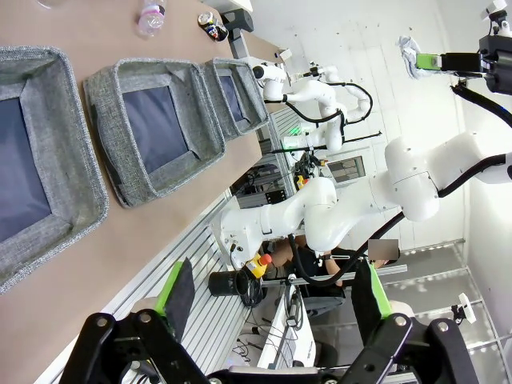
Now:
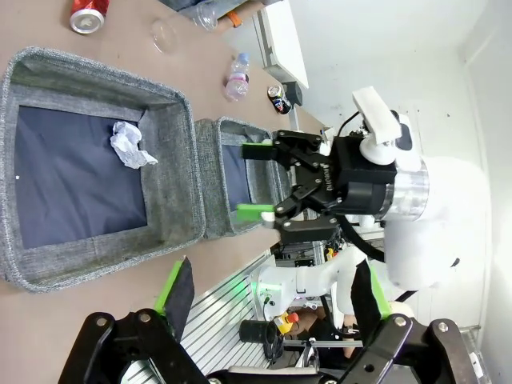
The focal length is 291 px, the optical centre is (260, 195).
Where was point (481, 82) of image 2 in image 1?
out of view
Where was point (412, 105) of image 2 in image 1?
[372, 20]
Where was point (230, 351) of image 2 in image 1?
[203, 309]
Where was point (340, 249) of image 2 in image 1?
[311, 174]
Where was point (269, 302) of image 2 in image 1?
[236, 249]
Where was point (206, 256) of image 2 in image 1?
[138, 225]
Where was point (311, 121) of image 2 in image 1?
[263, 45]
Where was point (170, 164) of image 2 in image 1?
[62, 134]
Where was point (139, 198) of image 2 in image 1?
[36, 185]
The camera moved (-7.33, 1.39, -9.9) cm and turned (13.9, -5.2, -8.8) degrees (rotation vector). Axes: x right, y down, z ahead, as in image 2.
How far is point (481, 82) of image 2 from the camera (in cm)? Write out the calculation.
Match in image 1: out of view, so can't triangulate
Estimated depth: about 249.4 cm
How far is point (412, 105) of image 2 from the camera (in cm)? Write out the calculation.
Match in image 1: (372, 20)
Lens distortion: too large to triangulate
Estimated depth: about 325.1 cm
